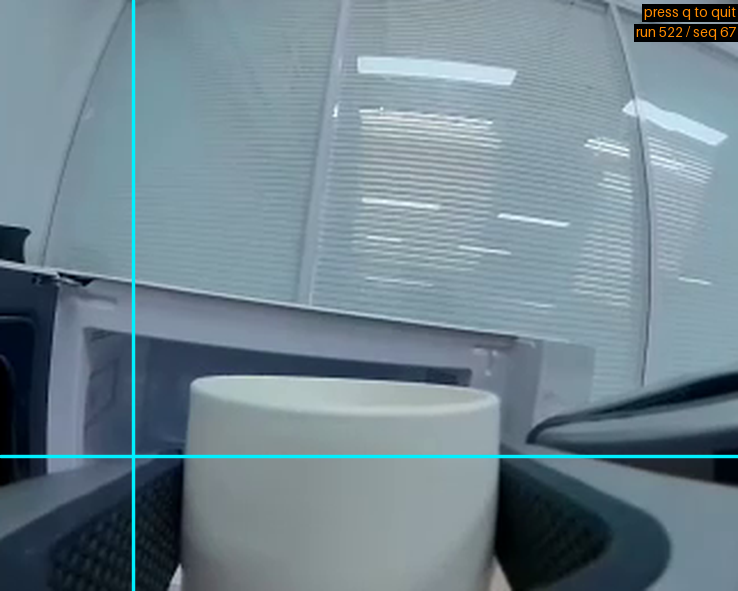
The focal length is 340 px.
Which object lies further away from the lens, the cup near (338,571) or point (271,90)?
point (271,90)

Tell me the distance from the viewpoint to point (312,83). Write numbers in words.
one hundred eight centimetres

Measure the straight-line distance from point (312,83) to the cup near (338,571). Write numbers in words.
one hundred thirty-one centimetres

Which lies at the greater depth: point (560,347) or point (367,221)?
point (367,221)

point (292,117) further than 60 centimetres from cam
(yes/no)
yes

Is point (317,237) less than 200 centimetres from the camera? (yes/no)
yes

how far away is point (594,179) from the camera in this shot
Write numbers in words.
one hundred four centimetres

